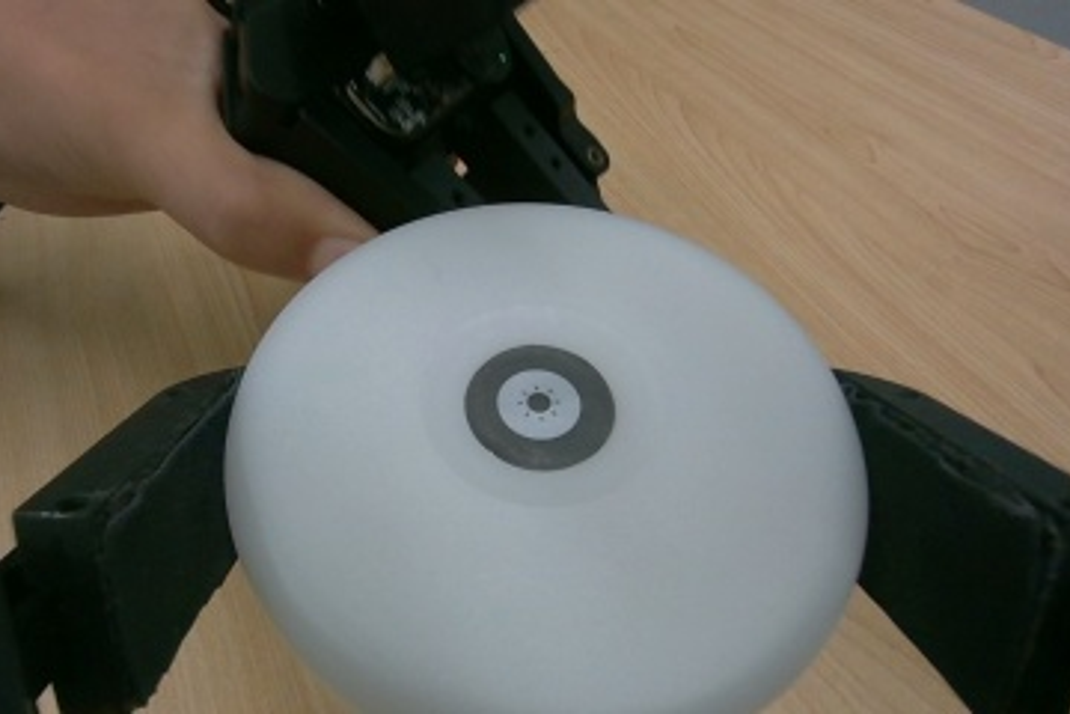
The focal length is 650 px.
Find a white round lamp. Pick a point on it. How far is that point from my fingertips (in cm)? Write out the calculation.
Where the fingertips would meet: at (525, 406), depth ≈ 11.2 cm
White round lamp: at (548, 468), depth ≈ 7.2 cm
Forward = object depth − fingertip depth = 7.2 − 11.2 = -4.0 cm
Right of the fingertips ≈ -0.1 cm
Down from the fingertips ≈ 0.4 cm
Straight-line distance = √(forward² + right² + down²) = √((-4.0)² + (-0.1)² + 0.4²) = 4.0 cm
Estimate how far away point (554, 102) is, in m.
0.158
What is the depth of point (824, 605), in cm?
6.7
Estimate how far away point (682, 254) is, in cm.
9.0
